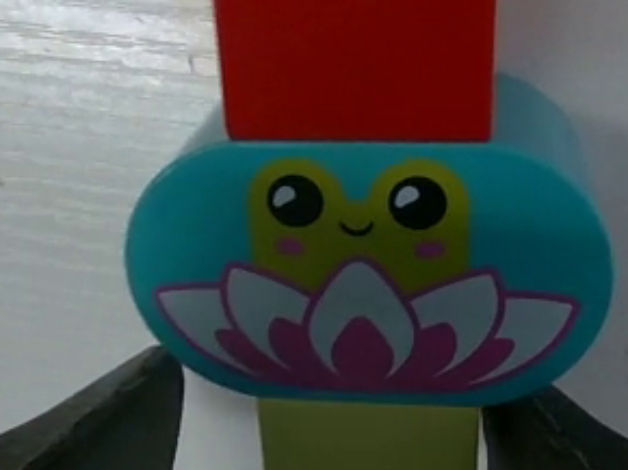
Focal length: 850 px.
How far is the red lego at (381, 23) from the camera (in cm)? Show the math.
Actual size ≈ 3.0 cm
Endpoints: (217, 23), (494, 23)
Apparent size = 494 - 217 = 277 px
Distance from the camera = focal length × actual size / apparent size = 850 × 3.0 / 277 = 9.2 cm
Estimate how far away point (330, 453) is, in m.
0.13
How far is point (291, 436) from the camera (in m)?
0.13
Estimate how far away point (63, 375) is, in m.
0.16
